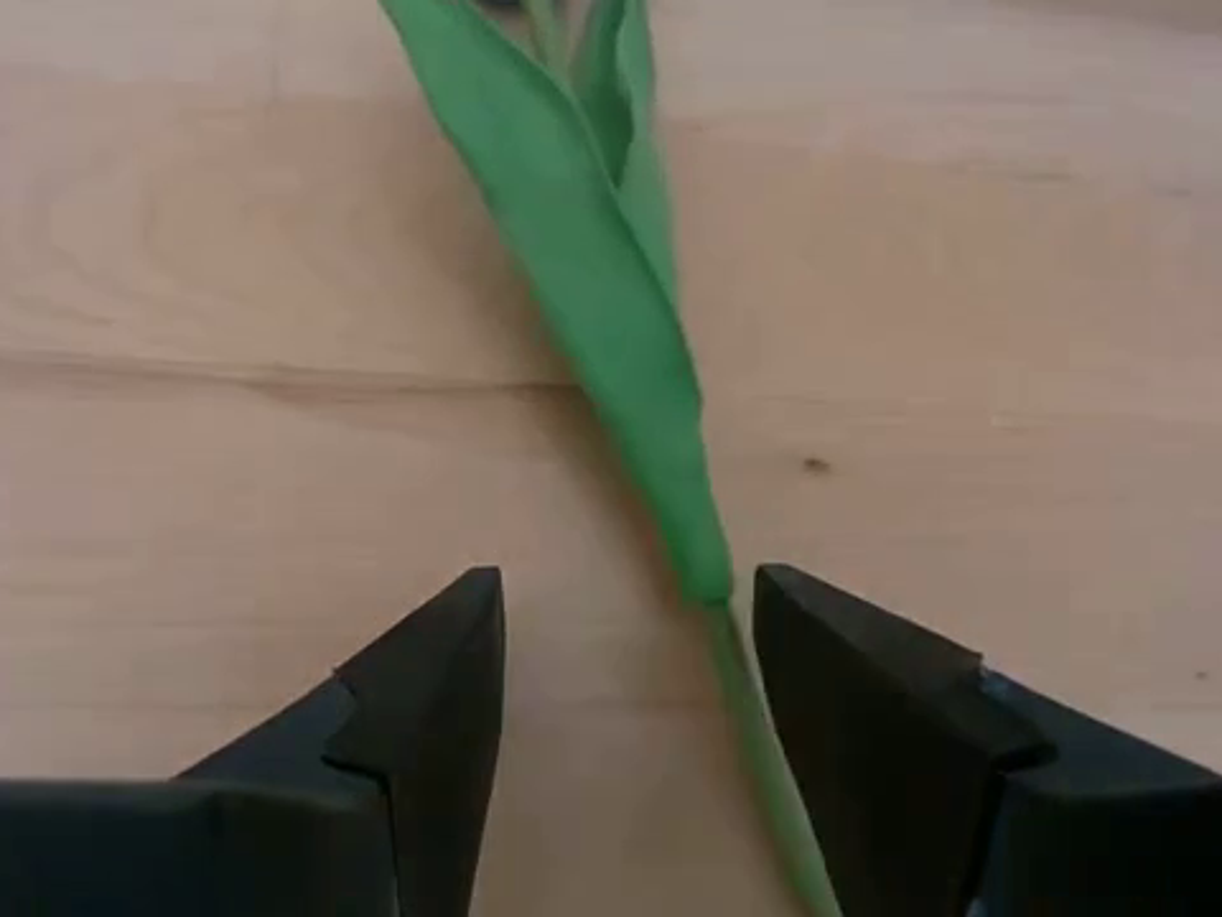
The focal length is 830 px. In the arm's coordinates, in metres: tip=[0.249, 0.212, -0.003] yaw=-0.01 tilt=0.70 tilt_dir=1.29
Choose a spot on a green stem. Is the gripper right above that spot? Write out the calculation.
Green stem: at (744, 739)
Spot straight below the gripper: (599, 622)
Offset right in the picture ≈ 0.021 m
Offset up in the picture ≈ -0.016 m
Picture right, in the arm's axes = (cos(yaw), sin(yaw)) = (cos(-0.01), sin(-0.01)) = (1.000, -0.010)
Picture up, in the arm's axes = (-sin(yaw), cos(yaw)) = (0.010, 1.000)
Move = offset right * picture right + offset up * picture up = 0.021 * (1.000, -0.010) + (-0.016) * (0.010, 1.000) = (0.021, -0.016) m
Goal = tip + move = (0.249, 0.212) + (0.021, -0.016) = (0.270, 0.196) m
Distance to move = sqrt(0.021^2 + (-0.016)^2) = 0.026 m
Lined up (within 0.02 m)? 0.026 >= 0.02, so no
